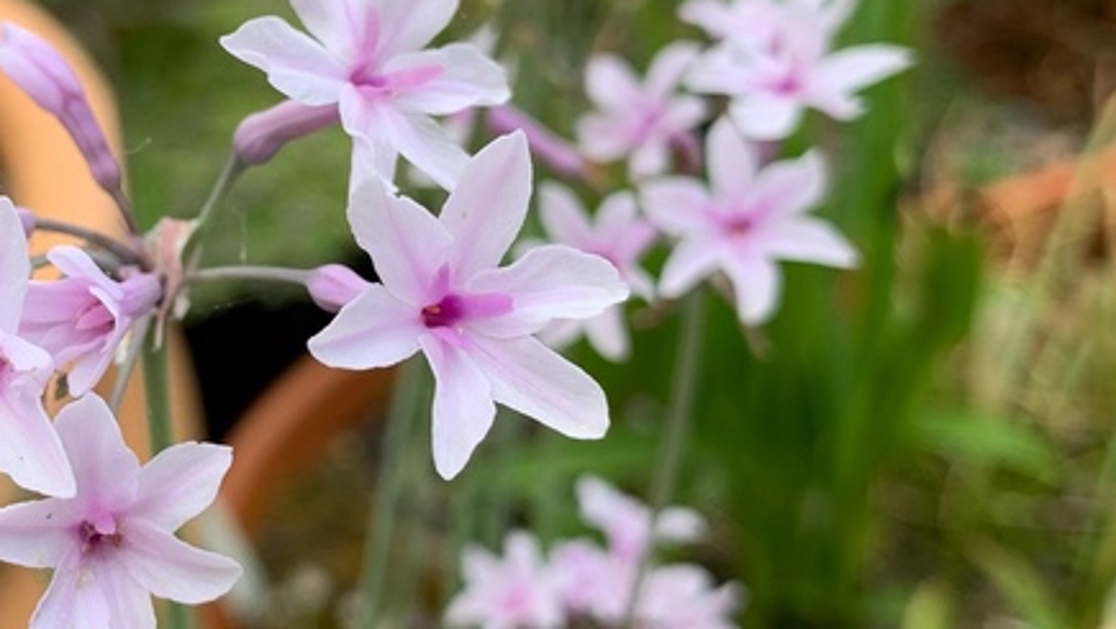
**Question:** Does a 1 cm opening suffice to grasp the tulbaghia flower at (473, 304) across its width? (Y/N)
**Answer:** N

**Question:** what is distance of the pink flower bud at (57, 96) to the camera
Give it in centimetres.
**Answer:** Looks like 27 cm.

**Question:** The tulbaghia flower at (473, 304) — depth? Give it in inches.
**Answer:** Maybe 10 in.

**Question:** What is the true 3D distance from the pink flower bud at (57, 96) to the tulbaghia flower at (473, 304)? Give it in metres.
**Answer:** I'd say 0.06 m.

